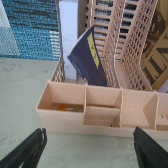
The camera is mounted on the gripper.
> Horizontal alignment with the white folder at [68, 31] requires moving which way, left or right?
left
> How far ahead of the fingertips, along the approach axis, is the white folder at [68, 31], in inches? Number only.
8.3
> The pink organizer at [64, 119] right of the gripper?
No
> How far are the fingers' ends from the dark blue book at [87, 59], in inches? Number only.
6.8
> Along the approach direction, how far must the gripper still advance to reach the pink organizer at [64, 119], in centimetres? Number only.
7.1
